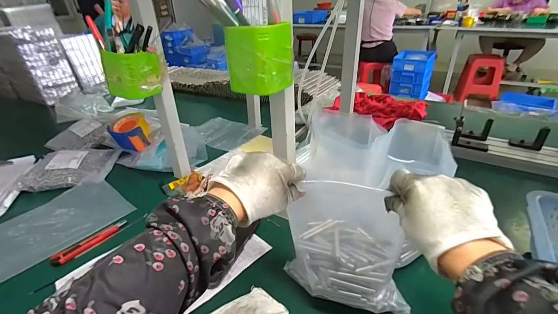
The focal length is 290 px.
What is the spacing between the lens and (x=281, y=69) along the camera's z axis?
377 millimetres

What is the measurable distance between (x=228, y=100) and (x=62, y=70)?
0.82 m

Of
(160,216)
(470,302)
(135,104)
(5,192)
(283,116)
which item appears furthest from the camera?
(135,104)

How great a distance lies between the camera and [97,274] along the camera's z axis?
0.21 metres

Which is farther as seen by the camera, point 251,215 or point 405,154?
point 405,154

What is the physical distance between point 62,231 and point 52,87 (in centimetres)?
108.7

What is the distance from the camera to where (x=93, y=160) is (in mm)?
803

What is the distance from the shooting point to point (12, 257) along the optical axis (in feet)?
1.78

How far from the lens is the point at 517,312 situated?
0.18m

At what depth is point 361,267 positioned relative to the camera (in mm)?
363

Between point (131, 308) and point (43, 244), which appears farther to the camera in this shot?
point (43, 244)

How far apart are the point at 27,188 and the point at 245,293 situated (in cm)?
63.6

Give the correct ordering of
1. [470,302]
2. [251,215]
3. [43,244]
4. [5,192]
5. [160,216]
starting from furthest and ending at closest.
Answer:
[5,192], [43,244], [251,215], [160,216], [470,302]

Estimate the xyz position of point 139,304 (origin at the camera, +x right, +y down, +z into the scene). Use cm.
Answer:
(-10.4, 11.0, 21.5)

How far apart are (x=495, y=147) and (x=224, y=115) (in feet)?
3.33

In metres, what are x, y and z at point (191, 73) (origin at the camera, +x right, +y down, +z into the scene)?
(-0.459, -0.436, 1.513)

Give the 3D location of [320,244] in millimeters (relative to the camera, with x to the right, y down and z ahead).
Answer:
(57, 121, 397)

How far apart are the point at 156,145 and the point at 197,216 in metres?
0.51

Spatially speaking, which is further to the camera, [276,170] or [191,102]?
[191,102]

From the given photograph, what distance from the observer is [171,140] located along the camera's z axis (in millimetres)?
669

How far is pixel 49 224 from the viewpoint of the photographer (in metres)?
0.61

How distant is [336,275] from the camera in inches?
14.55

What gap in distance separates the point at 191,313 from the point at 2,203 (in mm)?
591
